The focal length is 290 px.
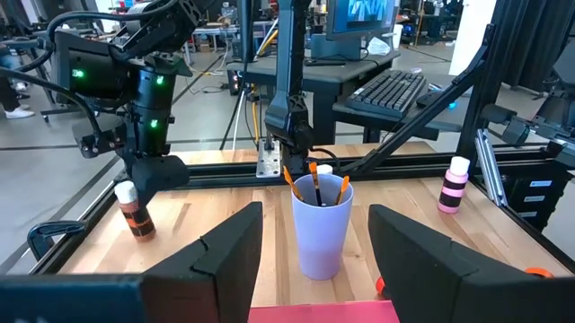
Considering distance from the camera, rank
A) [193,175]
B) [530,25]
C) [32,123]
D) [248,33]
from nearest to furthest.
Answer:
[530,25]
[193,175]
[248,33]
[32,123]

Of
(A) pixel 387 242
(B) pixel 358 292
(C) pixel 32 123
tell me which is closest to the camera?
(A) pixel 387 242

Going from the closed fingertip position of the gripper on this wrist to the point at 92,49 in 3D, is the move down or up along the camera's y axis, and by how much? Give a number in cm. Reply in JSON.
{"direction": "up", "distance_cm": 14.5}

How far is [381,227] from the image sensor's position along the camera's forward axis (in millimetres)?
94

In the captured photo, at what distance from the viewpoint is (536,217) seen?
0.66 metres

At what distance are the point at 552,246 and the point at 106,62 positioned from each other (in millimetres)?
657

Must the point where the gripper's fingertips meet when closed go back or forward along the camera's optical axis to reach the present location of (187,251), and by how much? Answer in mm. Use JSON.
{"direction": "back", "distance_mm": 42}

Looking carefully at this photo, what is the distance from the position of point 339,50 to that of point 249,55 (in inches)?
12.59

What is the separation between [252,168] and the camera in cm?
64.1

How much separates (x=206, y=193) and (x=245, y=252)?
1.743 feet

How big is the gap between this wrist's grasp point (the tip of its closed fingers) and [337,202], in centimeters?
26.4

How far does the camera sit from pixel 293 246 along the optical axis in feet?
1.49

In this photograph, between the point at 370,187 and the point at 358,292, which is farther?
the point at 370,187

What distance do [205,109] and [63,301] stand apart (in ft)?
12.64

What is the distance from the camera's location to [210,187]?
0.60m

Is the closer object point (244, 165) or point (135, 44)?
point (135, 44)

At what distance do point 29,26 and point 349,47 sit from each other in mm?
4049

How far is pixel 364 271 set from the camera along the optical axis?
406mm

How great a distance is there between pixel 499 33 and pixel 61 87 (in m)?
0.63

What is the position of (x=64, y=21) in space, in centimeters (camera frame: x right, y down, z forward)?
(-23.8, -15.1, 30.4)

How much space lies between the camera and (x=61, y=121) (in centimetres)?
346.1

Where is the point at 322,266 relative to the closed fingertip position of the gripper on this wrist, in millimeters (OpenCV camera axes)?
(32, 116, 274)

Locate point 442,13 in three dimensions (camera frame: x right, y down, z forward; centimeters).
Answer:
(248.1, -246.6, 469.1)

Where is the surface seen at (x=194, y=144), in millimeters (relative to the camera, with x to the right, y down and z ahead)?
(-910, -193, 2769)

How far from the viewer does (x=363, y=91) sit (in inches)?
33.97

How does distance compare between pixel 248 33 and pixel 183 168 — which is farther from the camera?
pixel 248 33

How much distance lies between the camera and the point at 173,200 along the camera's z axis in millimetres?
568
